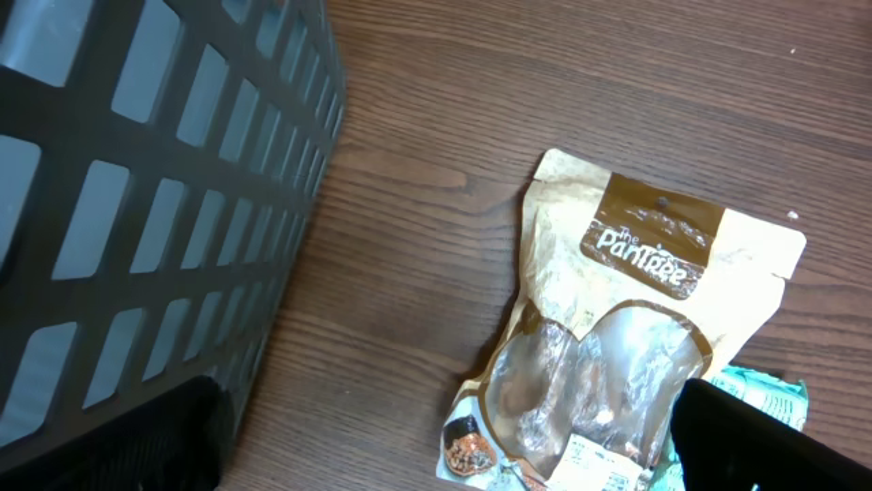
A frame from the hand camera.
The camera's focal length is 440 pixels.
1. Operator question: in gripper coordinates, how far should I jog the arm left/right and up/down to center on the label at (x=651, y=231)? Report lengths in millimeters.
The gripper should go 128 millimeters right and 35 millimeters down.
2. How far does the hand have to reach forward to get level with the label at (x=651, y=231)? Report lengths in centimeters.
Estimated 16.9 centimeters.
